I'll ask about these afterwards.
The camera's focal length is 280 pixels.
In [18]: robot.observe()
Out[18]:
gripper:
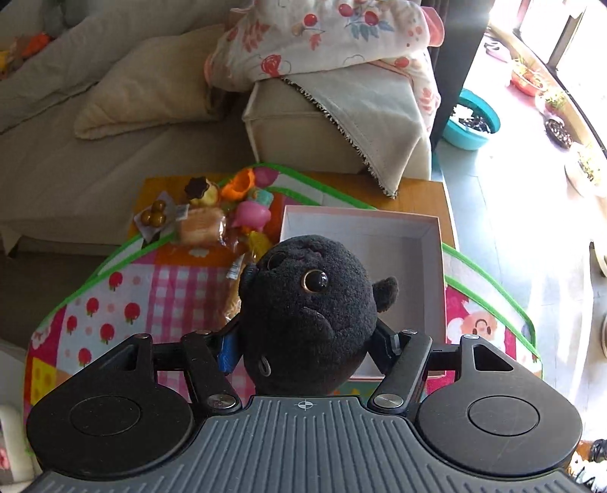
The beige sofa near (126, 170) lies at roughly 22.0 in from the camera.
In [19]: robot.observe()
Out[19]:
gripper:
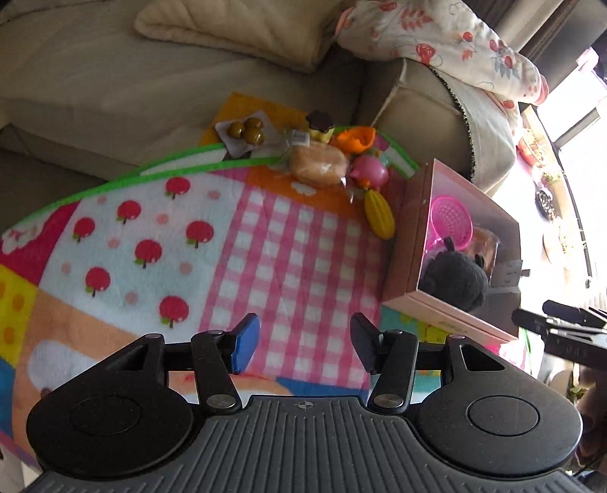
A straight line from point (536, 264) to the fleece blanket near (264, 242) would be 70.0 in long.
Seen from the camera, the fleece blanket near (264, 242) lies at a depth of 12.3 in.
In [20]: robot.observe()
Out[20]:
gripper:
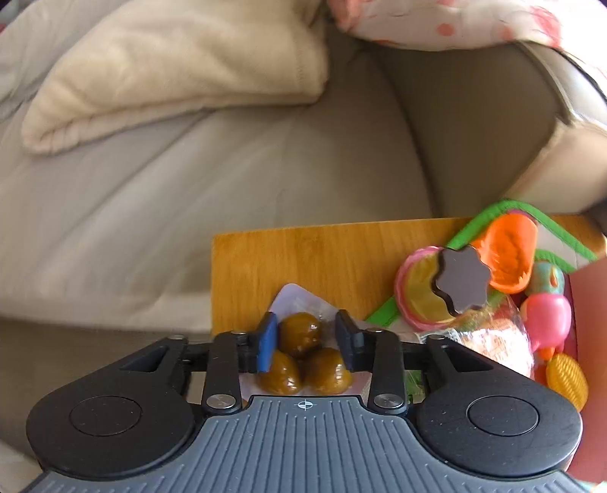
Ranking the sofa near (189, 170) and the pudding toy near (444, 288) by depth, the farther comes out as the sofa.
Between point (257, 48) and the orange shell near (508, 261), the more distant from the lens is point (257, 48).
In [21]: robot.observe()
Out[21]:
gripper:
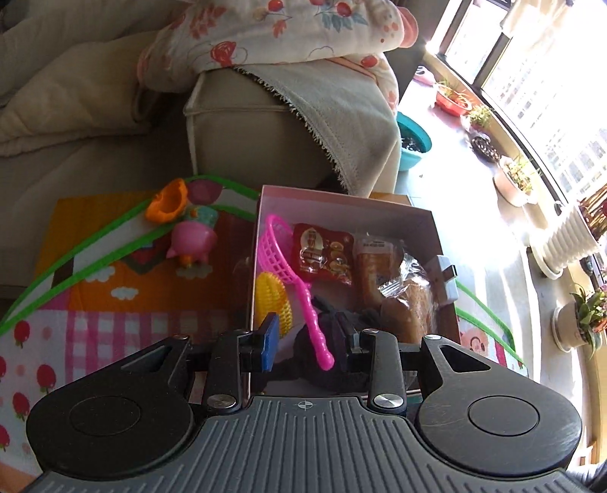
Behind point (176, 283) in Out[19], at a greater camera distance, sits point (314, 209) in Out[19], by 3.1 in.
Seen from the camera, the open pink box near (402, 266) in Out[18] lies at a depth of 15.0 in.
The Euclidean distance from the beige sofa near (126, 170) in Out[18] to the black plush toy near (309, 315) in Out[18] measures 25.9 in.
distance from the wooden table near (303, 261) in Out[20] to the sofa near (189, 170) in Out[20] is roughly 7.6 in
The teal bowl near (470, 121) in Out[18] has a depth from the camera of 43.9 in.
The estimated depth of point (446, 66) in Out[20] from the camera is 8.7 in.
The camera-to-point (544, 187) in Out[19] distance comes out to 62.9 in.
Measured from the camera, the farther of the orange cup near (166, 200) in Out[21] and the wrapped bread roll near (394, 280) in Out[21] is the orange cup.
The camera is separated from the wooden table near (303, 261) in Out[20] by 7.5 in.
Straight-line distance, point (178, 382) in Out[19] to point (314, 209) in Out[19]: 9.8 in.
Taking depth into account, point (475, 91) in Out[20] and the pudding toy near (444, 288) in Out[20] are 7.4 in apart.
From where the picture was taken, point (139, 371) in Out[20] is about 2.8 in away.
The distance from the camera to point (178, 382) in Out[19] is 9.2 in.
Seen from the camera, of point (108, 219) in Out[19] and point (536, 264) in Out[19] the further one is point (536, 264) in Out[19].
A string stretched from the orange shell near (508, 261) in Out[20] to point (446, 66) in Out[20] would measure 8.2 in.
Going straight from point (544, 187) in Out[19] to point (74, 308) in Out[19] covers 102.3 in.
